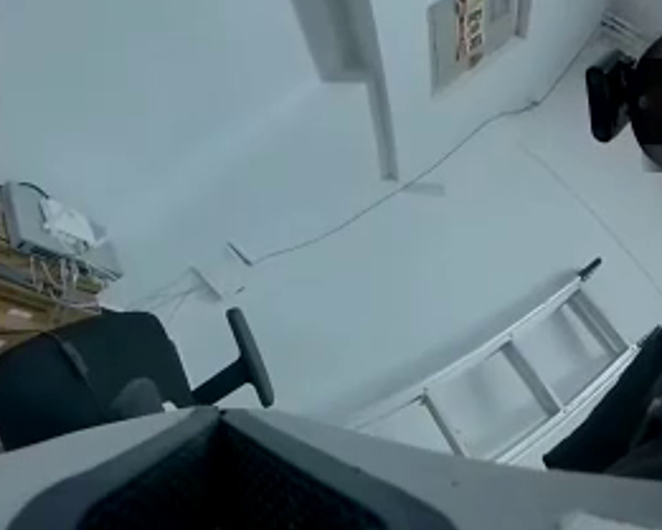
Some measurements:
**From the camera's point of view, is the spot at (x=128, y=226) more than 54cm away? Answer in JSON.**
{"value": true}

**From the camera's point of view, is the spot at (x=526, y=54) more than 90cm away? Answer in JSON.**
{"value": true}

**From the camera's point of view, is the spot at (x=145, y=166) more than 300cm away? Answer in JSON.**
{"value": false}

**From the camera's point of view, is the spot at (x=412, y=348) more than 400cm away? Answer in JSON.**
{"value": false}

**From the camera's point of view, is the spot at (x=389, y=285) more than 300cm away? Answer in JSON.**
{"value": false}

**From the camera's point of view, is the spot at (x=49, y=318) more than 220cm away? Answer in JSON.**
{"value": false}

